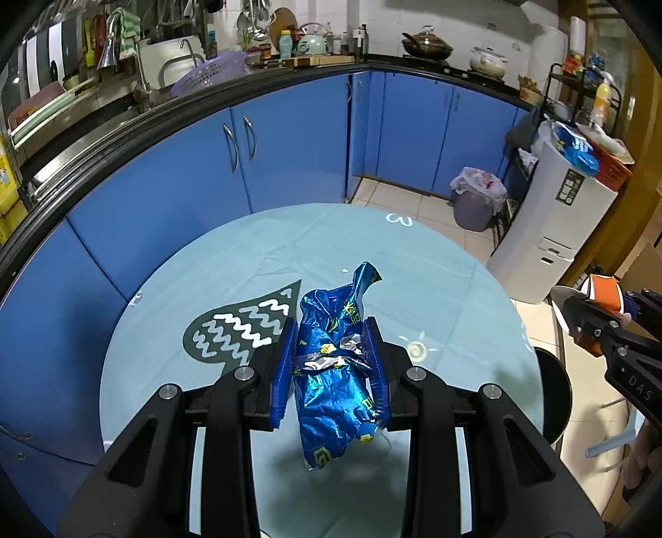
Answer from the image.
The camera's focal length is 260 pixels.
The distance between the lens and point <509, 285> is 0.96 m.
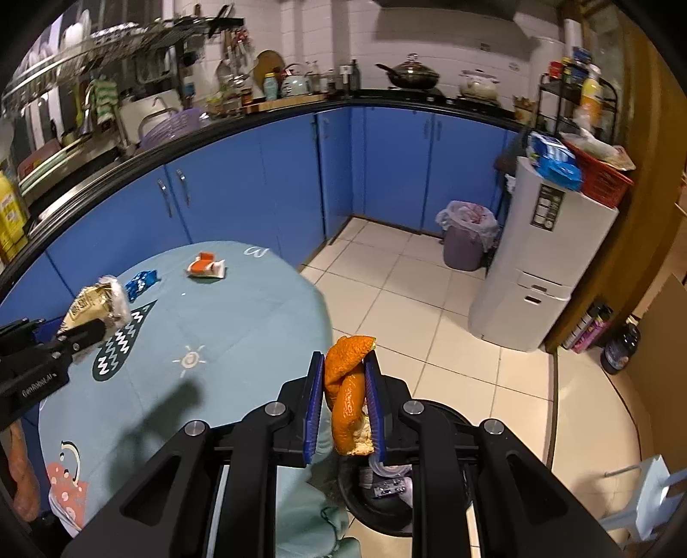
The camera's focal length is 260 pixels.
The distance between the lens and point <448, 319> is 1.07 m.
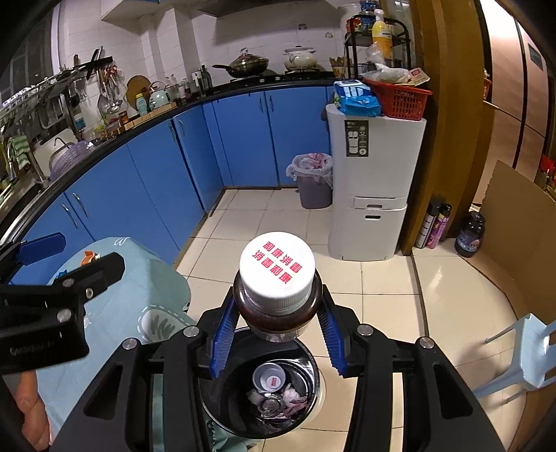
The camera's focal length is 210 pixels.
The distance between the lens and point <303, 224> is 1.28 m.
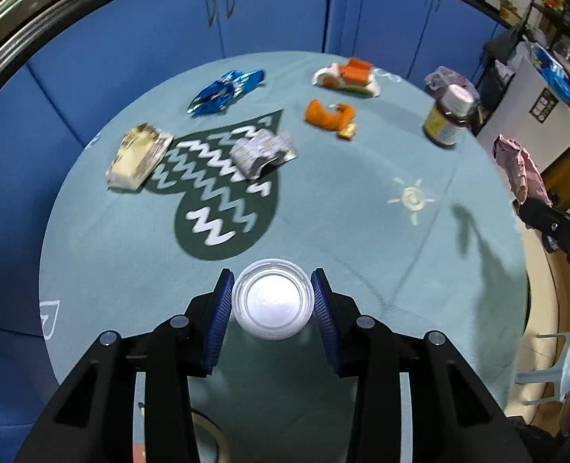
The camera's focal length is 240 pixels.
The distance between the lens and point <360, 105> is 0.25 m.
